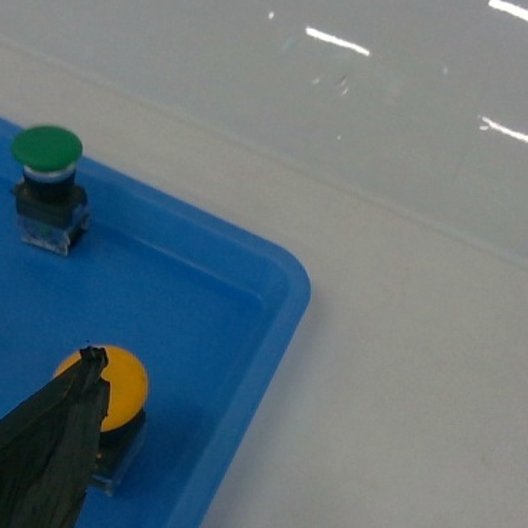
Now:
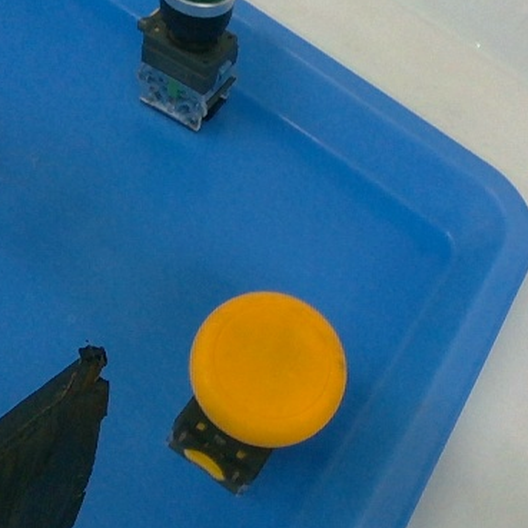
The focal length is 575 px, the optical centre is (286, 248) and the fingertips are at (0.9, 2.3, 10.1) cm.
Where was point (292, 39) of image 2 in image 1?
[128, 180]
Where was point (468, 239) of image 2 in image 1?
[271, 297]
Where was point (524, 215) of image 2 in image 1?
[301, 274]
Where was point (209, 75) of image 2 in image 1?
[66, 216]
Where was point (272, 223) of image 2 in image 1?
[128, 310]
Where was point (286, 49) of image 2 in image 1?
[126, 187]
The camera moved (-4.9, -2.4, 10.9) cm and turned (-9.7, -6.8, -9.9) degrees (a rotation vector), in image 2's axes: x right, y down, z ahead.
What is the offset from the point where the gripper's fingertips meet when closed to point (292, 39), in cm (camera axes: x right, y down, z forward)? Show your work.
In image 1: (128, 180)
Lens distortion: small
Corrected for the turn = (128, 180) rotated by (9.7, 6.8, 9.9) degrees = (217, 60)
Parallax in x = 217 - 292 = -75 px
Pixels from centre = 217 - 286 = -69 px
Depth = (focal length * move right - pixels from centre * move ahead) / parallax = (575 * (-4.9) - (-69) * 10.9) / (-75) = (-2817.5 - (-752.1)) / (-75) = -2065.4 / (-75) = 27.5 cm
Right of the camera = (x - centre x) * depth / focal length = (292 - 286) * 27.5 / 575 = 0.3 cm
Down from the camera = (y - centre y) * depth / focal length = (39 - 248) * 27.5 / 575 = -10.0 cm
Offset = (right, down, depth) - fingertips = (0.3, -10.0, 27.5) - (0.9, 2.3, 10.1) = (-0.6, -12.3, 17.4) cm
Would closing now pinch that exact spot? no
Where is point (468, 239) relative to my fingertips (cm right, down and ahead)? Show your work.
In image 1: (271, 297)
Lens distortion: small
Corrected for the turn = (271, 297) rotated by (9.7, 6.8, 9.9) degrees = (339, 202)
Parallax in x = 339 - 468 = -129 px
Pixels from centre = 339 - 286 = 53 px
Depth = (focal length * move right - pixels from centre * move ahead) / parallax = (575 * (-4.9) - 53 * 10.9) / (-129) = (-2817.5 - 577.7) / (-129) = -3395.2 / (-129) = 26.3 cm
Right of the camera = (x - centre x) * depth / focal length = (468 - 286) * 26.3 / 575 = 8.3 cm
Down from the camera = (y - centre y) * depth / focal length = (239 - 248) * 26.3 / 575 = -0.4 cm
Offset = (right, down, depth) - fingertips = (8.3, -0.4, 26.3) - (0.9, 2.3, 10.1) = (7.4, -2.7, 16.2) cm
Would closing now pinch that exact spot? no
